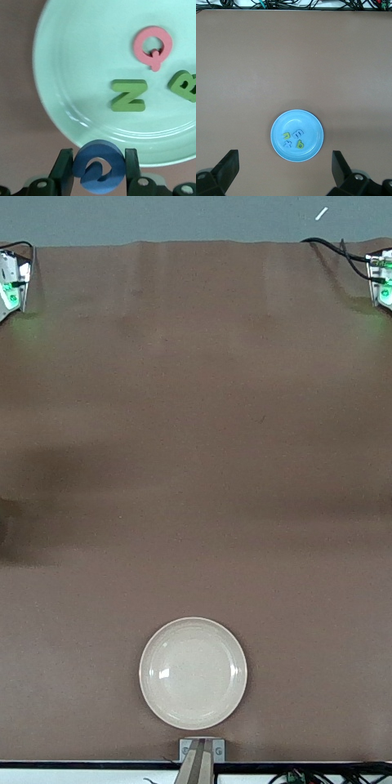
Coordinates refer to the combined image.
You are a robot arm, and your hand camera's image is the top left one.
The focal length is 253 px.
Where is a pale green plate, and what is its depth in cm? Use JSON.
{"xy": [75, 10], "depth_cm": 19.2}
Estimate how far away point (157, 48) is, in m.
0.21
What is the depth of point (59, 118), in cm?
21.0
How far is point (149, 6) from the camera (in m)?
0.20
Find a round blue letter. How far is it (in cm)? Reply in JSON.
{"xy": [98, 167], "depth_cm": 15.0}
